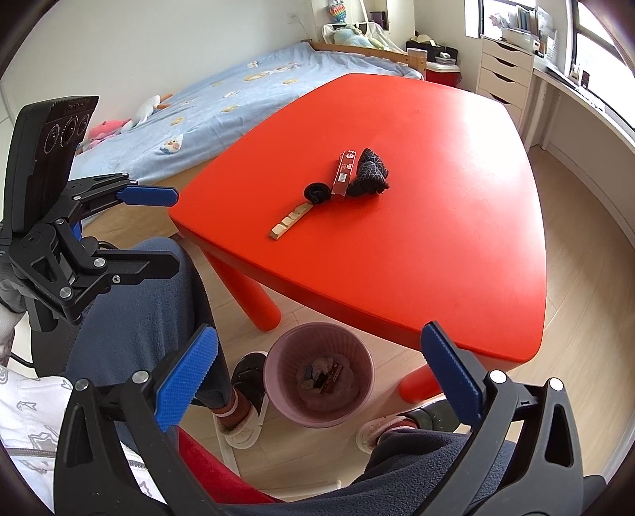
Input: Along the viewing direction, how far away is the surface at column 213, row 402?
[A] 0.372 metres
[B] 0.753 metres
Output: A
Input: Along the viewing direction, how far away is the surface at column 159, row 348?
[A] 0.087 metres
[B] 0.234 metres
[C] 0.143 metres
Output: B
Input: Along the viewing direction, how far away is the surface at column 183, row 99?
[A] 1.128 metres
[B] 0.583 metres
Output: A
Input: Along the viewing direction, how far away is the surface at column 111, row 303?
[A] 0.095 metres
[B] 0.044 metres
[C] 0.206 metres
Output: C
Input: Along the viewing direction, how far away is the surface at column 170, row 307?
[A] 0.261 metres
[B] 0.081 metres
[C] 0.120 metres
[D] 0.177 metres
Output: A
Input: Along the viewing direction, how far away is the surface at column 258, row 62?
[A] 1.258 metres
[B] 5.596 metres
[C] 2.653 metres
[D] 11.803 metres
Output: A
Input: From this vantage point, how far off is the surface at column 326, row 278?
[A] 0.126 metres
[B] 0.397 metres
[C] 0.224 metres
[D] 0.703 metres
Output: C
